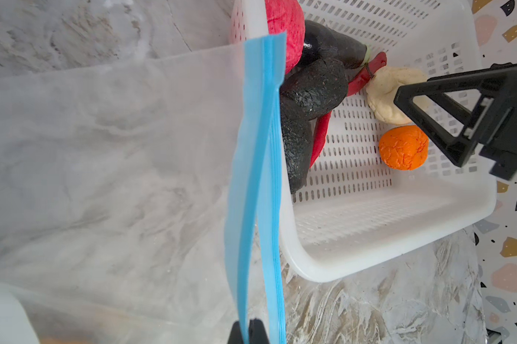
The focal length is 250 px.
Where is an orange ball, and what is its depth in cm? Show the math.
Location: (404, 141)
Endpoints: (402, 126), (406, 169)
Size in pixels = √((406 − 402)² + (169 − 126)²) = 43 px
Actual size ≈ 5.6 cm
Depth = focal length × actual size / size in pixels = 250 × 5.6 / 43 = 32.6 cm
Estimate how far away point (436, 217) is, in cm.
27.0
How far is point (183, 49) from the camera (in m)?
0.241
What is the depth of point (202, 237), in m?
0.238
